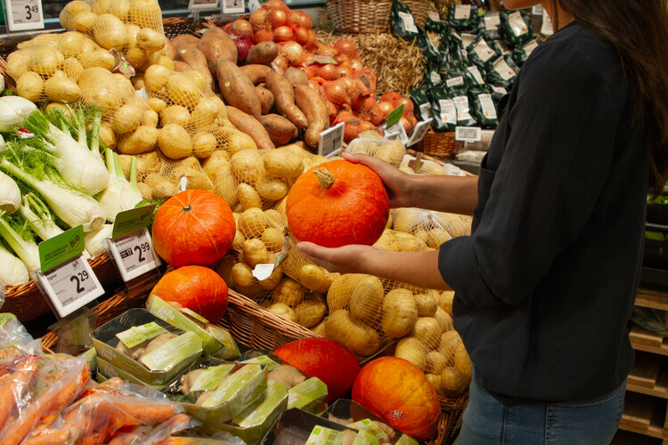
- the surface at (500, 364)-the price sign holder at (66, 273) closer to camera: The surface at (500, 364).
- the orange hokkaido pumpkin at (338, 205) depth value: 108 centimetres.
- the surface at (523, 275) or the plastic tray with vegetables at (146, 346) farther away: The plastic tray with vegetables at (146, 346).
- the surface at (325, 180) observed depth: 108 centimetres.
